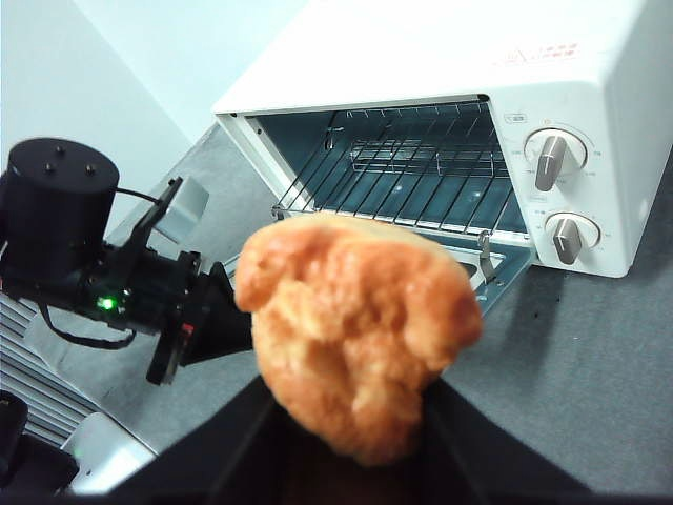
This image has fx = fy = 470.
Straight-line distance, the surface at (x=270, y=160) to the surface at (x=634, y=175)? (Unit: cm) Digits only. Answer: 33.5
Straight-line distance, the surface at (x=393, y=53) to the surface at (x=576, y=207)? (Unit: cm) Digits only. Answer: 17.7
Straight-line distance, the surface at (x=570, y=296) to the surface at (x=583, y=336)? (Unit: cm) Digits only. Answer: 3.8
Along the viewing direction, how far away is the surface at (x=270, y=160)? (Unit: cm) Digits only. Answer: 50.8
